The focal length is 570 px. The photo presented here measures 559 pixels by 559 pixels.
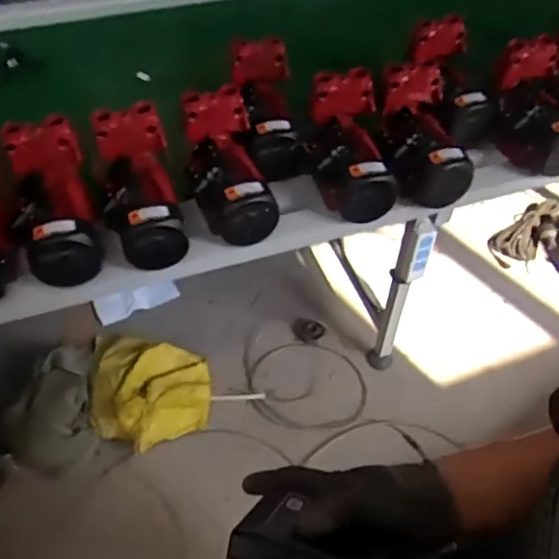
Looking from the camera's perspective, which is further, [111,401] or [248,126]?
[111,401]

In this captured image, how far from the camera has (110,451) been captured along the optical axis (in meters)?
1.528

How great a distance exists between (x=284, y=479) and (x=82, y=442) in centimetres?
115.5

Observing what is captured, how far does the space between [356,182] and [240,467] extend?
2.889 feet

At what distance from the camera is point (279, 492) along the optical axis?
503mm

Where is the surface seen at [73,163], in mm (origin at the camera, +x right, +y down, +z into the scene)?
(-377, -212, 1050)

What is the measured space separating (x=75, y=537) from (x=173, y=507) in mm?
237

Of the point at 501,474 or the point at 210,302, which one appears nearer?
the point at 501,474

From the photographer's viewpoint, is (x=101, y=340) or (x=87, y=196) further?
(x=101, y=340)

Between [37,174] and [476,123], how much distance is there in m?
0.841

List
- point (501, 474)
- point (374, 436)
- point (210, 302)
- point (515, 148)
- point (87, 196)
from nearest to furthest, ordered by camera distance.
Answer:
point (501, 474)
point (87, 196)
point (515, 148)
point (374, 436)
point (210, 302)

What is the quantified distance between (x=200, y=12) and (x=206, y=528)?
1.443 meters

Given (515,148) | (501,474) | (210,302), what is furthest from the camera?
(210,302)

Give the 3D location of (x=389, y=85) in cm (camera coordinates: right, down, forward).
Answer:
(20.5, -36.1, 107.0)

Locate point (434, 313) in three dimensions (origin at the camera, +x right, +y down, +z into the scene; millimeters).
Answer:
(469, 103, 1736)

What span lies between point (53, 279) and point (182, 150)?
1.072 ft

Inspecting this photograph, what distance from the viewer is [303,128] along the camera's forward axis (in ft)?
3.583

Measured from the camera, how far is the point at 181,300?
184.0 centimetres

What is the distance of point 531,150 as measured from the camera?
3.662 feet

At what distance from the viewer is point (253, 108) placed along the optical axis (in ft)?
3.548

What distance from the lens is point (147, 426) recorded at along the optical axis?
5.058 ft

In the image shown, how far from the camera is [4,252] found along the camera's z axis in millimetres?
1003

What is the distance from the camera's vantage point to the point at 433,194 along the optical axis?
1.062 metres
